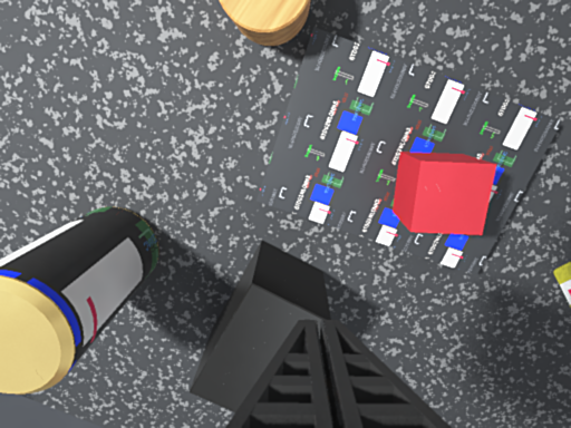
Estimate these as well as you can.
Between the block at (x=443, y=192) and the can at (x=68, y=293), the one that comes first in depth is the can.
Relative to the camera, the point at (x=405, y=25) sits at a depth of 0.24 m.
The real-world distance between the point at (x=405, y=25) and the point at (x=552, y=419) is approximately 0.36 m.
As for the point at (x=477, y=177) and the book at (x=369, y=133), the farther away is the book at (x=369, y=133).
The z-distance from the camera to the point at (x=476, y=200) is 0.21 m.
